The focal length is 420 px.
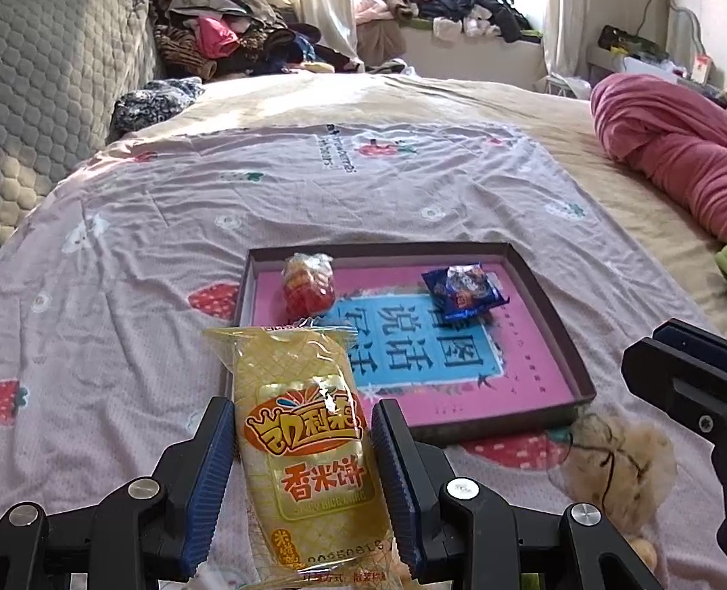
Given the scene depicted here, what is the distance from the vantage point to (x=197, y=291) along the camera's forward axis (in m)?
0.427

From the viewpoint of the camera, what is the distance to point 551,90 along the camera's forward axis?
2381mm

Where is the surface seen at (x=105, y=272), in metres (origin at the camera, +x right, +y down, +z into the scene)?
(-0.311, -0.028, 0.438)

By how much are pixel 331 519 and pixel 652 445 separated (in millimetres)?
272

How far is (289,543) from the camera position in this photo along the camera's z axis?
0.098 metres

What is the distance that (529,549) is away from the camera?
0.218ft

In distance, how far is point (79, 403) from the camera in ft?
0.966

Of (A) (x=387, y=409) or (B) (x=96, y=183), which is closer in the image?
(A) (x=387, y=409)

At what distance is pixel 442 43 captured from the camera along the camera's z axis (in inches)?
94.45

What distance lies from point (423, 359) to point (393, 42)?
257.7 centimetres

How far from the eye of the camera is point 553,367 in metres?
0.365

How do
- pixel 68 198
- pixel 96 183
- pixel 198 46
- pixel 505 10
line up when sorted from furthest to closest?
pixel 505 10, pixel 198 46, pixel 96 183, pixel 68 198

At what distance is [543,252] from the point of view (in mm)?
512

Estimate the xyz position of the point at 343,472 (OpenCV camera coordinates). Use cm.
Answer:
(-0.4, 4.9, 10.9)

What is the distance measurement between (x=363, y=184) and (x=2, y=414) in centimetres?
55.2

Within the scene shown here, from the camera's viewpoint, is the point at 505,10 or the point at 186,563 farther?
the point at 505,10

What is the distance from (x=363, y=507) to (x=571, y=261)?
491mm

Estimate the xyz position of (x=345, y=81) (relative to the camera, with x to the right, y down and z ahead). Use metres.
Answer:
(-0.046, -0.758, 1.349)

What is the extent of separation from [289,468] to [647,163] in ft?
3.264

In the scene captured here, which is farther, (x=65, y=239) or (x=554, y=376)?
(x=65, y=239)

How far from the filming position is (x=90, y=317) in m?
0.380

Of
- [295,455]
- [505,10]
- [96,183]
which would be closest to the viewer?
[295,455]

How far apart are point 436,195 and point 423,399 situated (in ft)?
1.160
